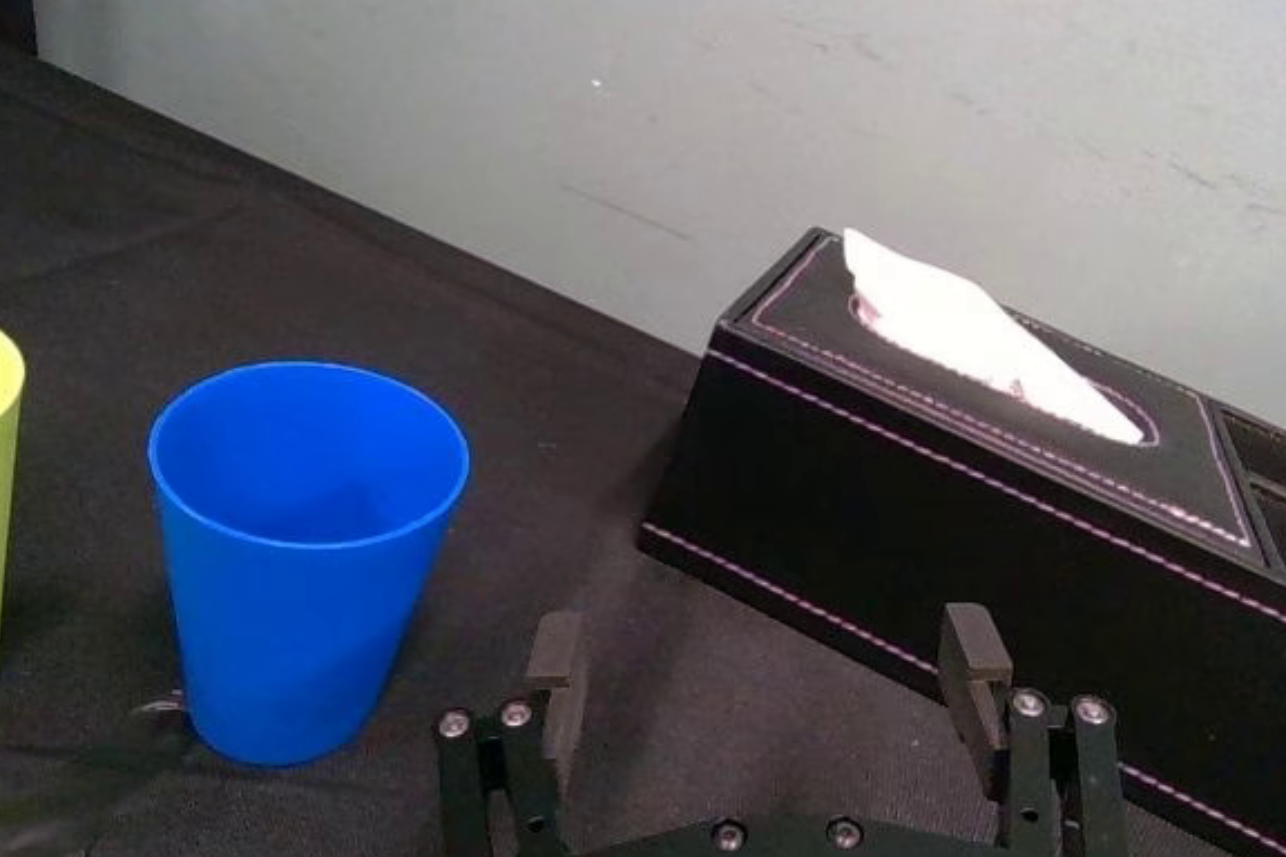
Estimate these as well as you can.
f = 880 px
(1) Does the blue cup measure less than 4 cm from side to side?
Solution: No
(2) depth from camera for the blue cup
I need it in cm. Tell me briefly.
Solution: It's roughly 16.6 cm from the lens.
(3) The blue cup, length end to end, in cm? Tell me briefly.
Solution: 9.5 cm end to end.
